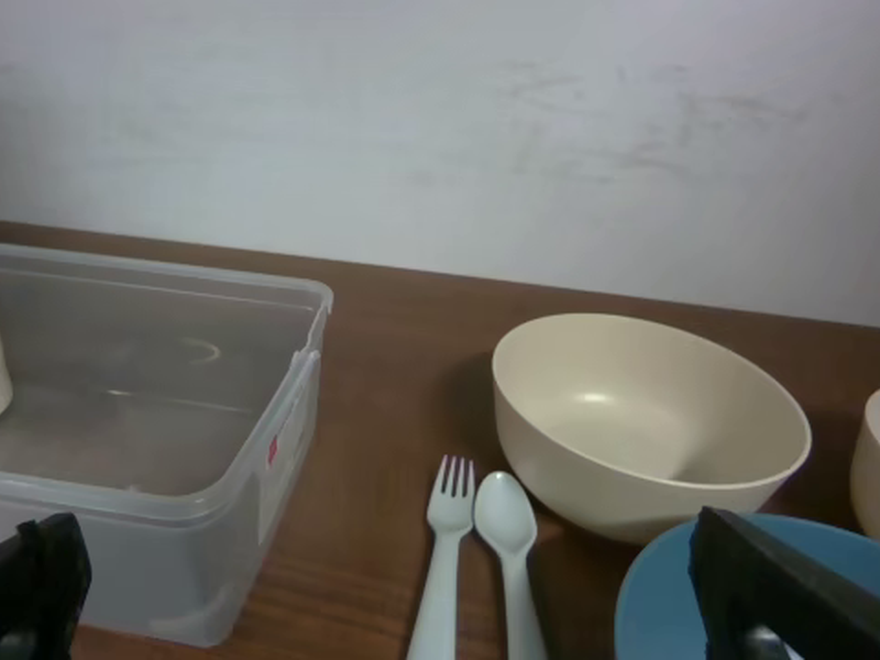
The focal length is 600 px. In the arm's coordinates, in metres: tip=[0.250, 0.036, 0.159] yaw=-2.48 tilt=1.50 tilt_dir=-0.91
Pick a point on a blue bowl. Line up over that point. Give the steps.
Blue bowl: at (659, 620)
Spot straight below the gripper: below the image
Gap right in the image: about 0.115 m
Gap up in the image: about 0.081 m
Image right, in the arm's axes = (cos(yaw), sin(yaw)) = (cos(-2.48), sin(-2.48)) = (-0.789, -0.614)
Image up, in the arm's axes = (-sin(yaw), cos(yaw)) = (0.614, -0.789)
Move = gap right * image right + gap up * image up = 0.115 * (-0.789, -0.614) + 0.081 * (0.614, -0.789) = (-0.041, -0.135) m
New position = tip + move = (0.250, 0.036) + (-0.041, -0.135) = (0.209, -0.099) m
Length of the move = sqrt((-0.041)^2 + (-0.135)^2) = 0.141 m
Lined up already (within 0.02 m)? 0.141 >= 0.02, so no
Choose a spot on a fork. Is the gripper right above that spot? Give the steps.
Fork: at (450, 503)
Spot straight below the gripper: below the image
Gap right in the image: about 0.048 m
Gap up in the image: about 0.177 m
Image right, in the arm's axes = (cos(yaw), sin(yaw)) = (cos(-2.48), sin(-2.48)) = (-0.789, -0.614)
Image up, in the arm's axes = (-sin(yaw), cos(yaw)) = (0.614, -0.789)
Move = gap right * image right + gap up * image up = 0.048 * (-0.789, -0.614) + 0.177 * (0.614, -0.789) = (0.071, -0.169) m
New position = tip + move = (0.250, 0.036) + (0.071, -0.169) = (0.321, -0.133) m
Length of the move = sqrt(0.071^2 + (-0.169)^2) = 0.183 m
Lined up (within 0.02 m)? 0.183 >= 0.02, so no
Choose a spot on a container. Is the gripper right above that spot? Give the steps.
Container: at (149, 437)
Spot straight below the gripper: below the image
Gap right in the image: about -0.137 m
Gap up in the image: about 0.230 m
Image right, in the arm's axes = (cos(yaw), sin(yaw)) = (cos(-2.48), sin(-2.48)) = (-0.789, -0.614)
Image up, in the arm's axes = (-sin(yaw), cos(yaw)) = (0.614, -0.789)
Move = gap right * image right + gap up * image up = -0.137 * (-0.789, -0.614) + 0.230 * (0.614, -0.789) = (0.249, -0.097) m
New position = tip + move = (0.250, 0.036) + (0.249, -0.097) = (0.499, -0.061) m
Length of the move = sqrt(0.249^2 + (-0.097)^2) = 0.267 m
Lined up (within 0.02 m)? 0.267 >= 0.02, so no
